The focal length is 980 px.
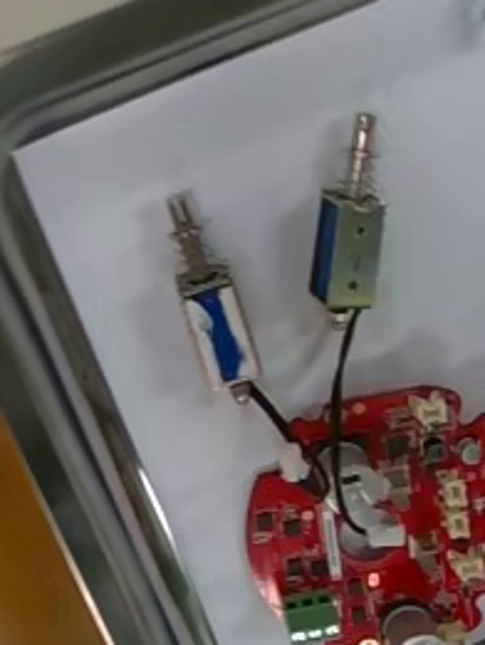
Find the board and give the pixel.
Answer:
(399, 512)

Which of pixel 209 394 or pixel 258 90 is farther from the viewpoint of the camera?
pixel 209 394

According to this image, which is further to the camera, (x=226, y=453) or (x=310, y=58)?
(x=226, y=453)

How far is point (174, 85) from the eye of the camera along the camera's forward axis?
0.246m

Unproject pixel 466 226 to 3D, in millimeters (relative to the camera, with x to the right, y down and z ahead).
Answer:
(63, -28, 286)

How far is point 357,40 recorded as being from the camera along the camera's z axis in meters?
0.257

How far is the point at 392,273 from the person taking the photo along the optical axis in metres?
0.284

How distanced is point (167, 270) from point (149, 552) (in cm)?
8.5

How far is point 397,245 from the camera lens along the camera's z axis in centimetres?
28.1

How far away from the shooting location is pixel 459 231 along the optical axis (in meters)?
0.285

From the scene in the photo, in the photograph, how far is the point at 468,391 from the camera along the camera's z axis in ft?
1.000

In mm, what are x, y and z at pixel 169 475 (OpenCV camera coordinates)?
(-21, 44, 283)

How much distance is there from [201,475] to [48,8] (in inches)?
5.43

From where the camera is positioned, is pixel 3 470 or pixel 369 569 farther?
pixel 369 569

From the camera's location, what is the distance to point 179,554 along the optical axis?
11.55 inches

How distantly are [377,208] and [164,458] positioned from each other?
3.64 inches

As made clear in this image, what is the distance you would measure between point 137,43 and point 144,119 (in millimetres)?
35

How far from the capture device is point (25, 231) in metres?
0.245
